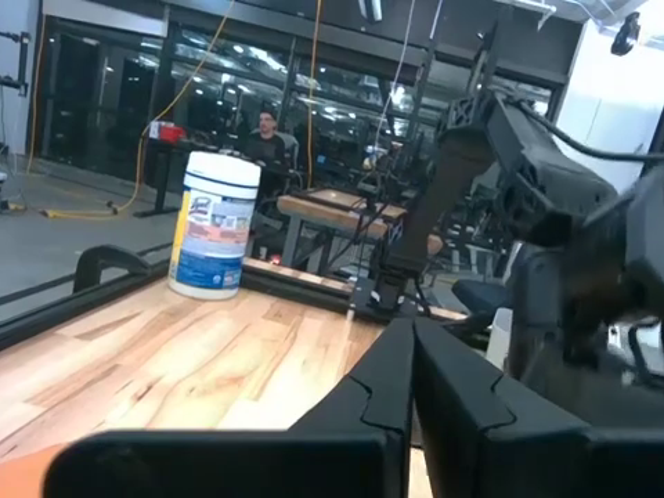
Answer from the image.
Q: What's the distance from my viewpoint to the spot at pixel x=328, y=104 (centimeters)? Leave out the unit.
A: 486.1
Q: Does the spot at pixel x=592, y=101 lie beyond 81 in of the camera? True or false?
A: true
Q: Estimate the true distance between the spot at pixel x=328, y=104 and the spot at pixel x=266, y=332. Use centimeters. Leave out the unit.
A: 454.3
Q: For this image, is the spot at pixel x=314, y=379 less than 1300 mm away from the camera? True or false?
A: true
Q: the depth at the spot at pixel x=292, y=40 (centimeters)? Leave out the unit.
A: 486.4
